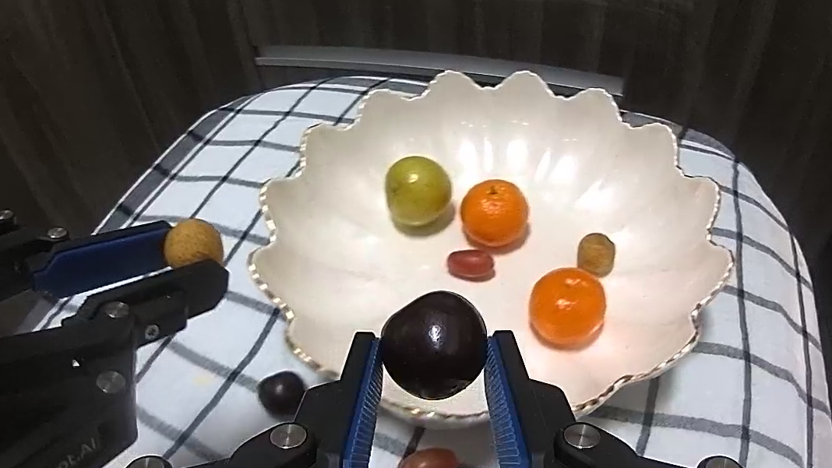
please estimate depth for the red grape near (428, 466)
Approximately 21.7cm.

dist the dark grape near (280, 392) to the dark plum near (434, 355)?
Approximately 17.0cm.

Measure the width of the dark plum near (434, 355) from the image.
Approximately 2.7cm.

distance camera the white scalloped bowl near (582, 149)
Approximately 35.7cm.

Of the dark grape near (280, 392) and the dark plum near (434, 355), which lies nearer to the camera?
The dark plum.

